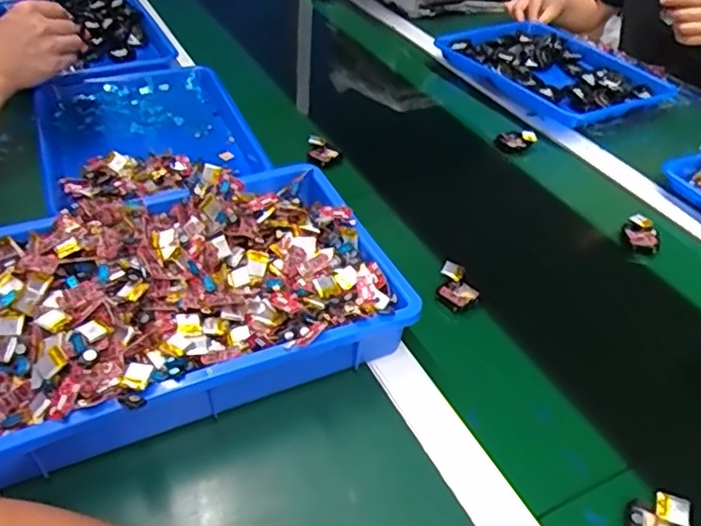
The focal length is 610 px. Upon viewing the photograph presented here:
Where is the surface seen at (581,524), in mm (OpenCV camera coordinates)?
(167, 190, 446)

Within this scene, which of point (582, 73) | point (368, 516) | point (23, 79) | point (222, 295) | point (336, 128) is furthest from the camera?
point (336, 128)

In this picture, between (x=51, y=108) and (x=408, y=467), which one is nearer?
(x=408, y=467)

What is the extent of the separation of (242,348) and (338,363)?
0.275 ft

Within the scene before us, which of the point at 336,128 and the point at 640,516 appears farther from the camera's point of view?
the point at 336,128

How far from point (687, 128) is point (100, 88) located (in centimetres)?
87.4

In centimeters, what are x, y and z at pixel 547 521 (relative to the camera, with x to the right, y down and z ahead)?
(14.2, 18.6, 44.4)

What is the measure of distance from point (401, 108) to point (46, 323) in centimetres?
91.1

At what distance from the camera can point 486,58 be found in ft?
3.131

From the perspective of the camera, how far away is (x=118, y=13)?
1.041 metres

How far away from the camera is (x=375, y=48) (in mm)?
1175

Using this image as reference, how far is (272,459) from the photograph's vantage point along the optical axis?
467mm

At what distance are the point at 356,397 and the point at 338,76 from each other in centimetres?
97.1

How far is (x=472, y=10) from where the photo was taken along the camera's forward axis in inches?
46.93

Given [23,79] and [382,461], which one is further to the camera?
[23,79]

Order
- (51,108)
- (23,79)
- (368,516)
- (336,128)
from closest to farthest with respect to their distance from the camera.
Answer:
(368,516), (23,79), (51,108), (336,128)

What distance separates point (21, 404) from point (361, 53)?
1.031 m

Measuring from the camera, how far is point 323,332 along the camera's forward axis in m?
0.468

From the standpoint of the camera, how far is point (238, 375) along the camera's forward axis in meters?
0.455

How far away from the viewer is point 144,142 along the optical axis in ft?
2.560

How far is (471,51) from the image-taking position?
0.979m

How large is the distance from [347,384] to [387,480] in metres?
0.093

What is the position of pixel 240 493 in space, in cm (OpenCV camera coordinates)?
(-8.0, 16.7, 44.5)
